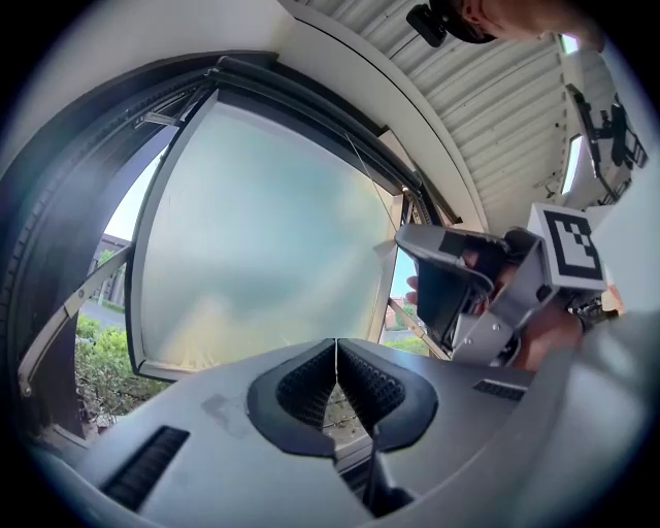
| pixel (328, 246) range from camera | 50.0 cm. |
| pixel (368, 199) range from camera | 58.7 cm. |
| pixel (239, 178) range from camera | 34.2 cm. |
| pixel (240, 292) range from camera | 36.1 cm. |
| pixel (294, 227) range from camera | 43.6 cm. |
